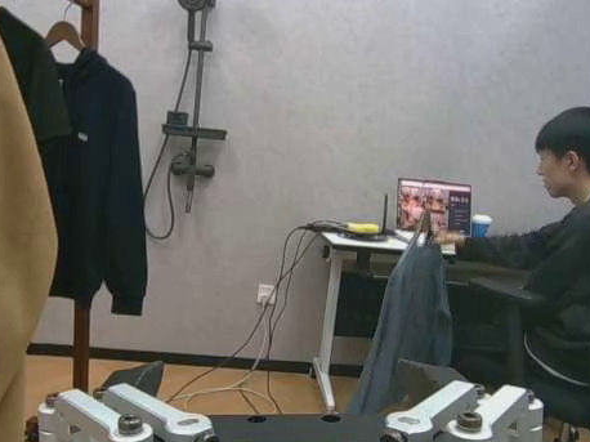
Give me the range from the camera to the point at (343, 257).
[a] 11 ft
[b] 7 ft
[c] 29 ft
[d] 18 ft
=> [b] 7 ft
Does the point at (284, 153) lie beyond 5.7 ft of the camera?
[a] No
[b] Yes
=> [b] Yes
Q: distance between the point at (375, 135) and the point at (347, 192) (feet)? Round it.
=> 1 ft
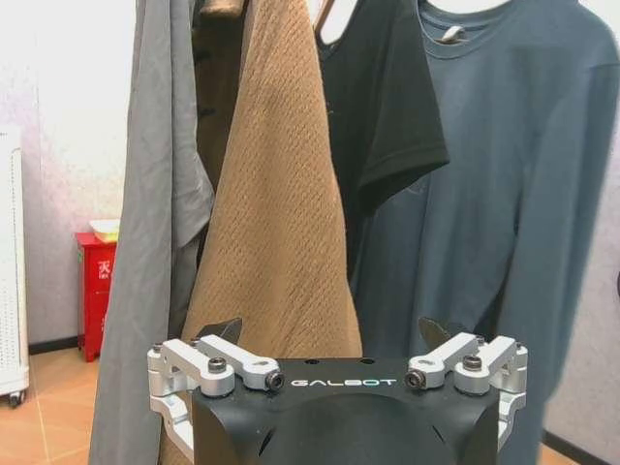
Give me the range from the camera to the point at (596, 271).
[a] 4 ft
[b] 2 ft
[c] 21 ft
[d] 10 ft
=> [a] 4 ft
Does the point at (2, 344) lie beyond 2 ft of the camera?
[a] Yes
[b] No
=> [a] Yes
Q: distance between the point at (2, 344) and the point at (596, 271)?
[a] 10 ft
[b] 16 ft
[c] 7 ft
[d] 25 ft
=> [c] 7 ft
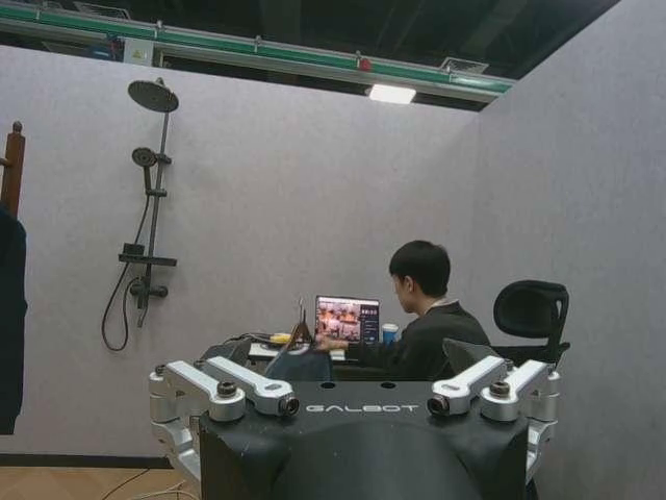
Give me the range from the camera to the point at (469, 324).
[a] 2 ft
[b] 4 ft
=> [b] 4 ft
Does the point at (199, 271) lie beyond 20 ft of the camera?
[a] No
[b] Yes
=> [a] No
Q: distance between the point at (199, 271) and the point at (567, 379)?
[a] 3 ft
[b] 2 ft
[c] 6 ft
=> [c] 6 ft
